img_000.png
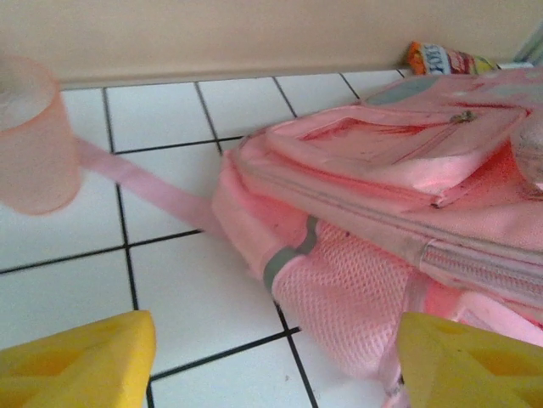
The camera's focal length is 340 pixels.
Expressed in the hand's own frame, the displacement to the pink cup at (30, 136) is 15.5 cm left, 1.8 cm up and 14.0 cm forward.
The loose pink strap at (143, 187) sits 23.8 cm from the gripper's fingertips.
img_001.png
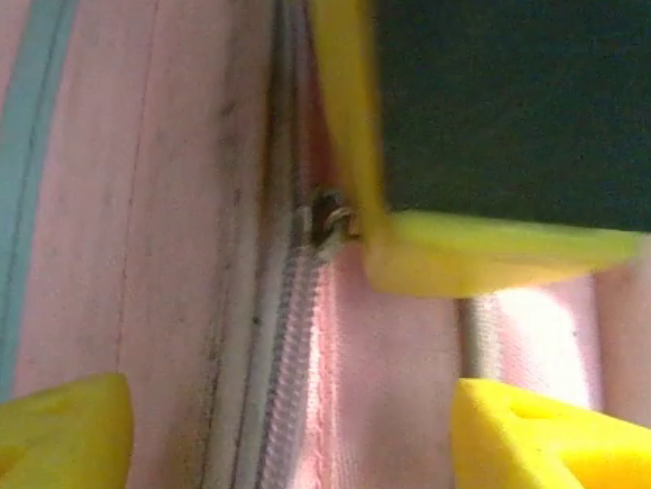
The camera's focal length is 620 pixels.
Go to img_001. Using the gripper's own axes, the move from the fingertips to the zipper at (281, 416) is 0.1 cm left, 0.4 cm down and 0.3 cm forward.
